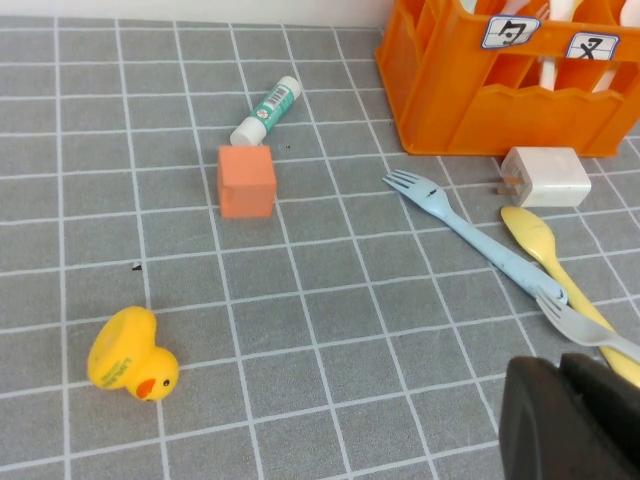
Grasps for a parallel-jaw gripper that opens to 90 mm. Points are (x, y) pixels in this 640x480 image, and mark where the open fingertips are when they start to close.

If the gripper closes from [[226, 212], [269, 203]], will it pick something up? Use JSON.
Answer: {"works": false, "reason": "too_narrow"}

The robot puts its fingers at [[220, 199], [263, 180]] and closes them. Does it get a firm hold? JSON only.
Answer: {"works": false, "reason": "too_narrow"}

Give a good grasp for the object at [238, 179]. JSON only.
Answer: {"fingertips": [[203, 192], [283, 190]]}

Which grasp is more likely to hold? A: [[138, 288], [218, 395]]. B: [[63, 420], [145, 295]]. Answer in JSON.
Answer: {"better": "B", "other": "slips"}

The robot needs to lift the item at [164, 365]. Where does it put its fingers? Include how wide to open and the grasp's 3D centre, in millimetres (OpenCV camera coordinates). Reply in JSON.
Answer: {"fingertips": [[69, 375], [194, 351]], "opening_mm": 69, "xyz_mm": [-105, 67, 350]}

